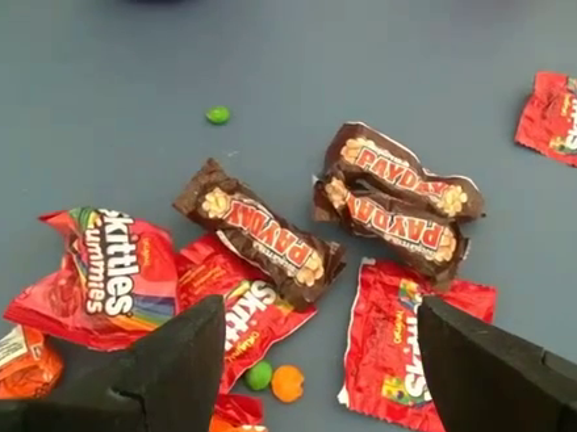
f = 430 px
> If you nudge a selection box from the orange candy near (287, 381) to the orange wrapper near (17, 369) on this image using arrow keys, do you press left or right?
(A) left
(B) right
A
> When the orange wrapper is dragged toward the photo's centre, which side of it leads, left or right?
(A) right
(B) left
A
